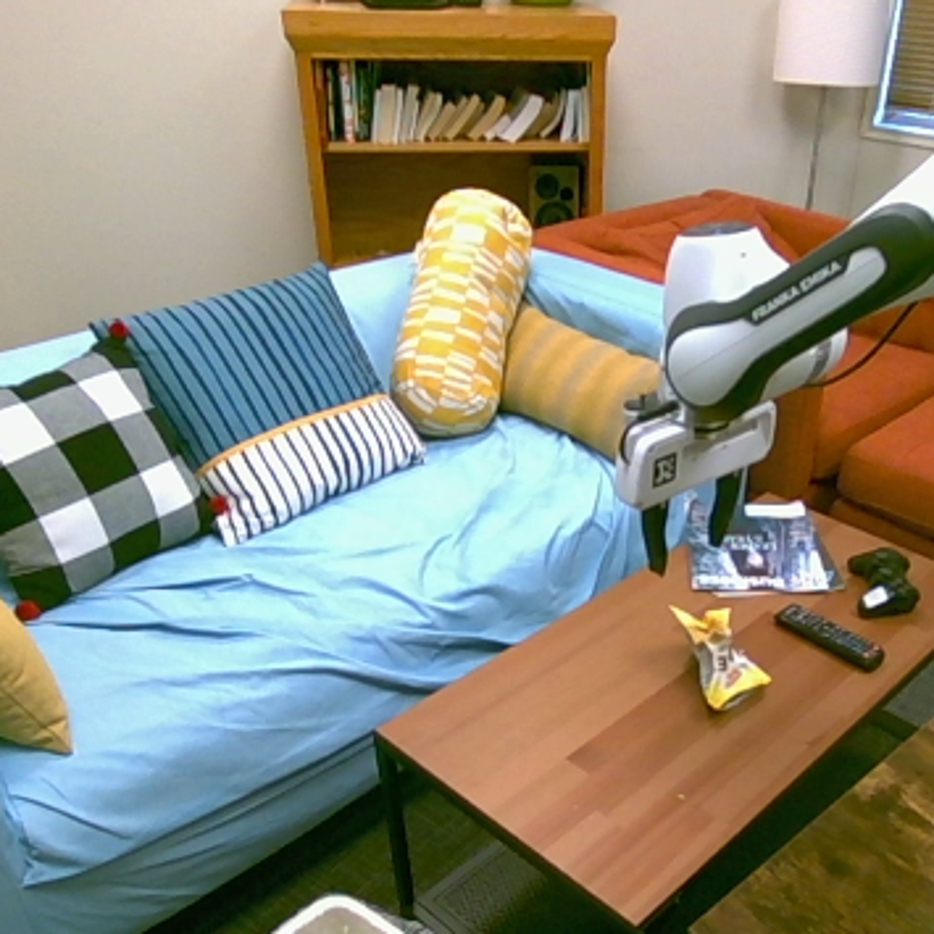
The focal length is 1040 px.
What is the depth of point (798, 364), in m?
0.872
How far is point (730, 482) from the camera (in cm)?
110.1
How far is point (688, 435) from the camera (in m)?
1.010
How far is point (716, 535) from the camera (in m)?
1.142
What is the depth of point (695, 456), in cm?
103.3
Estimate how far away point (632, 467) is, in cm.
99.0
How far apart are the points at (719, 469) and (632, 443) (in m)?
0.125
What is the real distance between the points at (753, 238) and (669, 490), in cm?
24.7
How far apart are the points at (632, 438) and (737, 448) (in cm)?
14.4
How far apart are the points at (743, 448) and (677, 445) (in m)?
0.102
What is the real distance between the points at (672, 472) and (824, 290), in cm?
29.1
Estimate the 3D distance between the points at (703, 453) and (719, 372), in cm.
20.9
